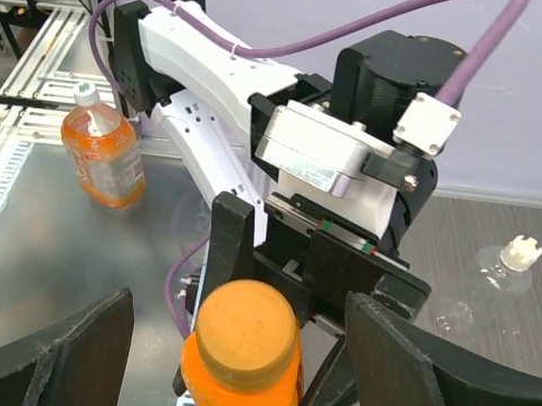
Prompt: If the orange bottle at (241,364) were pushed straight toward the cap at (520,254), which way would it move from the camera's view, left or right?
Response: Right

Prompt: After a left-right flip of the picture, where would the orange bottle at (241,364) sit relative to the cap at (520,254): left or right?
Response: Right

